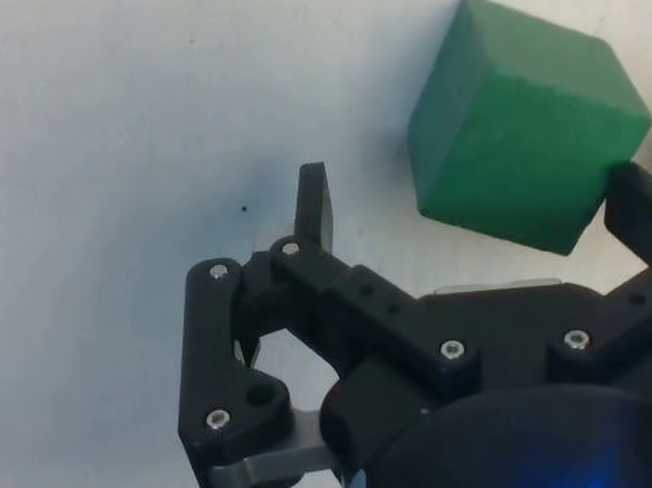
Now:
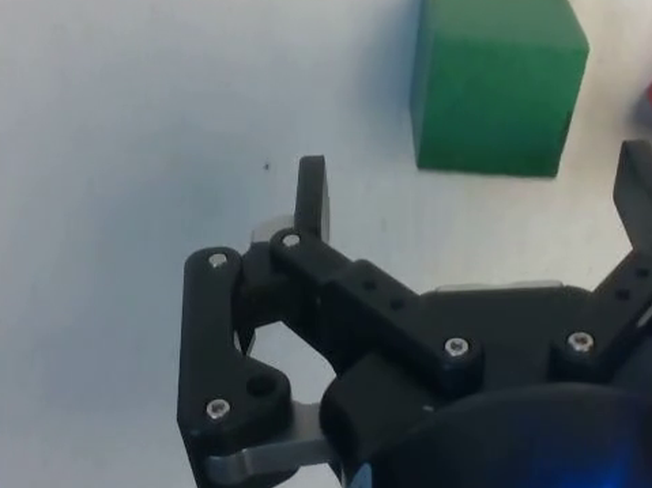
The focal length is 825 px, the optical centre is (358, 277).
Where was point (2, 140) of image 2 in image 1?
out of view
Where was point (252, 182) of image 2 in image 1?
[230, 228]
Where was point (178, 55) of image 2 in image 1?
[142, 85]
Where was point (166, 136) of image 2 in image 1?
[130, 177]
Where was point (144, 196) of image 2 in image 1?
[105, 243]
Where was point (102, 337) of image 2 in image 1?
[61, 397]
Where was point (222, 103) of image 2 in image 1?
[194, 140]
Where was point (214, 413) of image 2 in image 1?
moved
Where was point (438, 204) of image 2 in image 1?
[443, 250]
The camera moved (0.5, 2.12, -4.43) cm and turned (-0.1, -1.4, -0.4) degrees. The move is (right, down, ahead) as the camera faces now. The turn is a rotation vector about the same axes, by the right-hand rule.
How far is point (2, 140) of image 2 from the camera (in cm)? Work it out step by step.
Same point in image 1: out of view, so can't triangulate
Depth ~ 34.1 cm
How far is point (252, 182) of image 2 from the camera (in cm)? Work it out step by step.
Same point in image 1: (230, 228)
Lens distortion: small
Corrected for the turn = (230, 228) rotated by (0.1, 1.4, 0.4) degrees = (251, 226)
Parallax in y = 226 - 182 = 44 px
Pixels from centre = 226 - 277 = -51 px
Depth = (focal length * move down - pixels from centre * move ahead) / parallax = (825 * 2.12 - (-51) * (-4.43)) / 44 = (1749 - 225.93) / 44 = 1523.07 / 44 = 34.6 cm
